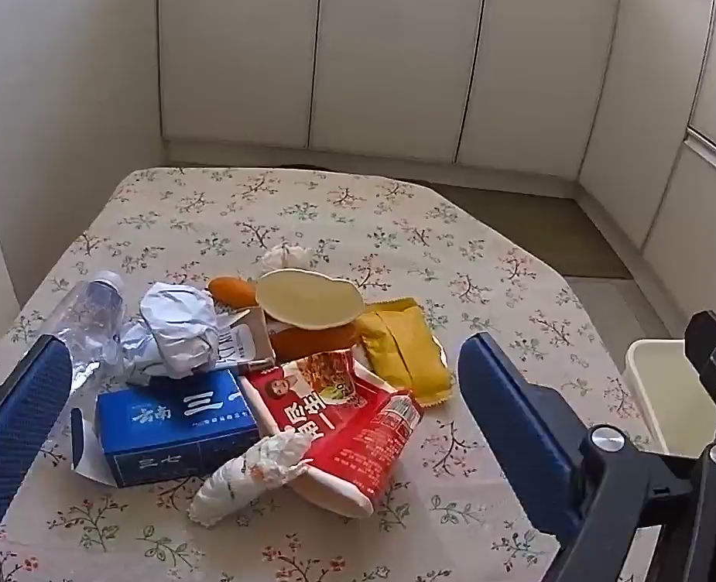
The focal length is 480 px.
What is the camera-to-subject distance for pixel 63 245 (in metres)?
0.70

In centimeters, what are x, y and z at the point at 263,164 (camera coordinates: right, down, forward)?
(-25.4, -34.3, 124.8)

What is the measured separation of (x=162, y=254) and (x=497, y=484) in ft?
1.34

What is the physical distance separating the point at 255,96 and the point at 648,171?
1.00 m

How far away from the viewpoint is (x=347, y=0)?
964 millimetres

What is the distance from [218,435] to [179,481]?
0.05 meters

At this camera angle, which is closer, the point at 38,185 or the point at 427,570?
the point at 427,570

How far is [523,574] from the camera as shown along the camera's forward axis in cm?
28.6

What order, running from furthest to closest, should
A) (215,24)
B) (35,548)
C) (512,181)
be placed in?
(512,181), (215,24), (35,548)

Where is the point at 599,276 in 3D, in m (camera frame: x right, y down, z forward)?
(0.600, -0.012, 1.075)

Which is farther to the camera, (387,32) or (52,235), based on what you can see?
(387,32)

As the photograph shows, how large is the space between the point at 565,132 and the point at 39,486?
53.97 inches

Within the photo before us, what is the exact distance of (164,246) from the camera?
50.7cm

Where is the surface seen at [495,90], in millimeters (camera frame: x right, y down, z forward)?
(373, -498, 1127)

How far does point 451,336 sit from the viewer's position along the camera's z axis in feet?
1.55

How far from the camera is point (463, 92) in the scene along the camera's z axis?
1125 mm

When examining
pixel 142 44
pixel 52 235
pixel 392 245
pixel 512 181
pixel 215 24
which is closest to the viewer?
pixel 392 245

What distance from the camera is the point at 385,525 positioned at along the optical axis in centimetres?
31.2

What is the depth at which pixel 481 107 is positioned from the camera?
1.16 m

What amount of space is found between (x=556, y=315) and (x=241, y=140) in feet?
3.12

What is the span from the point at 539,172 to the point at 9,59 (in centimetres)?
129.7

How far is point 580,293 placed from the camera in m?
1.02

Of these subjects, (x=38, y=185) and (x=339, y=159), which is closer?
(x=38, y=185)
